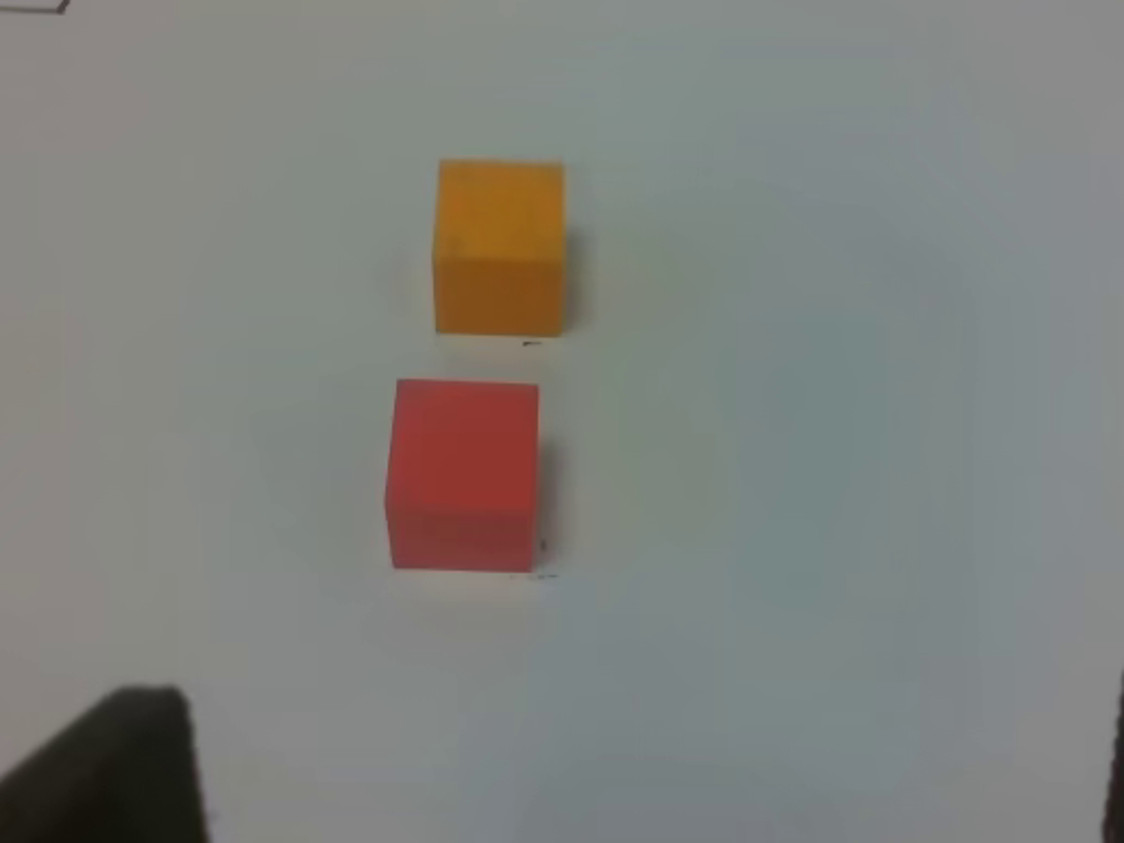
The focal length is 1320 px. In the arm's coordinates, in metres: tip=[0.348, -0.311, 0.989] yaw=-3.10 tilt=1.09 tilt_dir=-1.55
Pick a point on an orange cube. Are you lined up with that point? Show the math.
Orange cube: pixel (497, 247)
Where the gripper would land if lowered straight down: below the picture
Error right in the picture ~ -0.018 m
Error up in the picture ~ 0.247 m
Picture right, in the arm's axes = (cos(yaw), sin(yaw)) = (cos(-3.10), sin(-3.10)) = (-0.999, -0.042)
Picture up, in the arm's axes = (-sin(yaw), cos(yaw)) = (0.042, -0.999)
Move = error right * picture right + error up * picture up = -0.018 * (-0.999, -0.042) + 0.247 * (0.042, -0.999) = (0.028, -0.246) m
Goal = tip + move = (0.348, -0.311) + (0.028, -0.246) = (0.376, -0.557) m
Length of the move = sqrt(0.028**2 + (-0.246)**2) = 0.248 m
Lined up (within 0.02 m)? 0.248 >= 0.02, so no
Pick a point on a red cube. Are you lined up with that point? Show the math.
Red cube: pixel (467, 473)
Where the gripper would land if lowered straight down: below the picture
Error right in the picture ~ -0.023 m
Error up in the picture ~ 0.164 m
Picture right, in the arm's axes = (cos(yaw), sin(yaw)) = (cos(-3.10), sin(-3.10)) = (-0.999, -0.042)
Picture up, in the arm's axes = (-sin(yaw), cos(yaw)) = (0.042, -0.999)
Move = error right * picture right + error up * picture up = -0.023 * (-0.999, -0.042) + 0.164 * (0.042, -0.999) = (0.030, -0.163) m
Goal = tip + move = (0.348, -0.311) + (0.030, -0.163) = (0.378, -0.474) m
Length of the move = sqrt(0.030**2 + (-0.163)**2) = 0.166 m
Lined up (within 0.02 m)? 0.166 >= 0.02, so no
